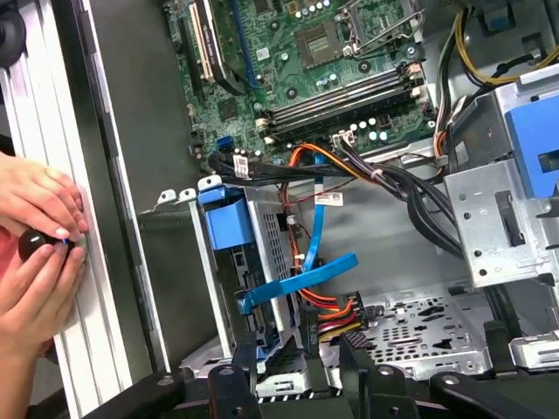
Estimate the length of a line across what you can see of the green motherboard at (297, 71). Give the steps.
Actual span ≈ 24.5 cm
Edge pixels: (185, 88), (415, 55)
Apparent span = sqrt((415 - 185)^2 + (88 - 55)^2) = 232 px
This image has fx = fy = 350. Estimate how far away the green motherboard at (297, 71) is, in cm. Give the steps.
Distance from the camera = focal length * actual span / apparent span = 350 * 24.5 / 232 = 37.0 cm
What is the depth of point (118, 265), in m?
0.231
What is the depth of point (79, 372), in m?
0.467
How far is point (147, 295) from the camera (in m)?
0.232
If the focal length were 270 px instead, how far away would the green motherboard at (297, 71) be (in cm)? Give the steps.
Distance from the camera = focal length * actual span / apparent span = 270 * 24.5 / 232 = 28.5 cm
